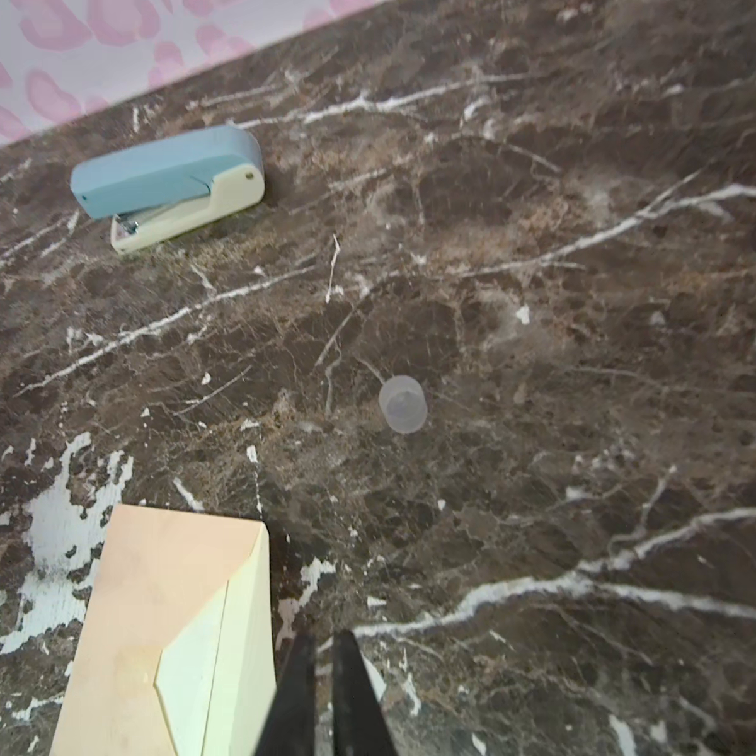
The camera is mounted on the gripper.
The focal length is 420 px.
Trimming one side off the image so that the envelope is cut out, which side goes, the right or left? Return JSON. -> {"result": "left"}
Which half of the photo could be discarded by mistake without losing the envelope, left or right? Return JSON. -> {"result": "right"}
